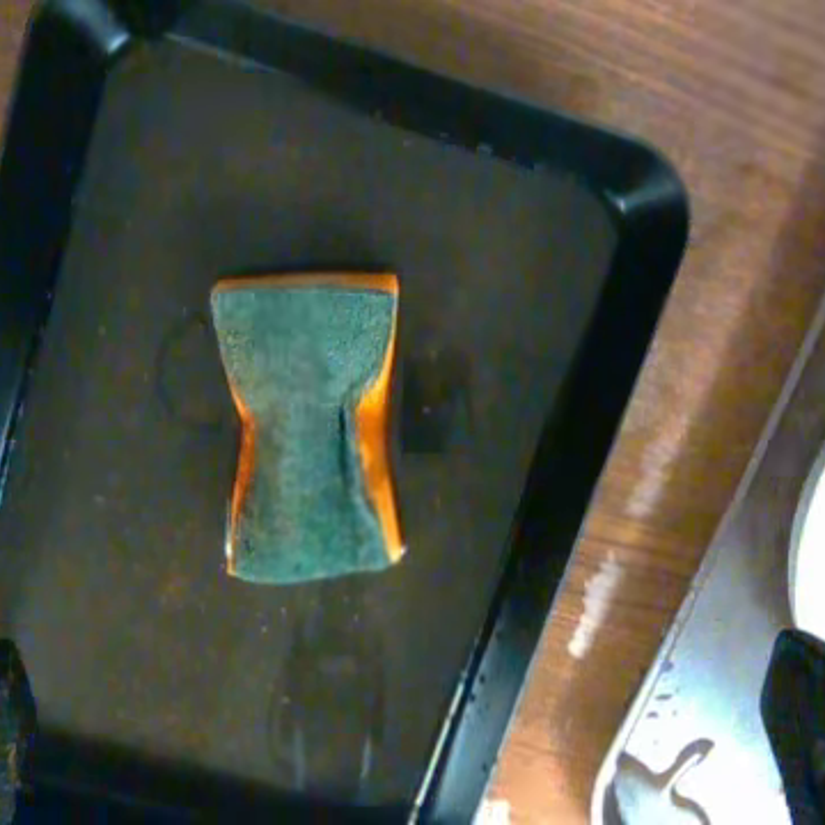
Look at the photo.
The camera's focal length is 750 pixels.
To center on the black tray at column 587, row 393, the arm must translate right.
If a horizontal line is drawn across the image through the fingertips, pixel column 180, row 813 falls below it.
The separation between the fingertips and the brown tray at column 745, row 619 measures 22.5 centimeters.
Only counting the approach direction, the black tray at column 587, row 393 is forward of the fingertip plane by 16.0 centimeters.
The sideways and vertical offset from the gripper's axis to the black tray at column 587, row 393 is 6.3 centimeters right and 3.3 centimeters down.
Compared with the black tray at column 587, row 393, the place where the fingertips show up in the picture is lower.
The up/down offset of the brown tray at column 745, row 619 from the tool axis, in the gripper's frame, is 11.7 centimeters down.
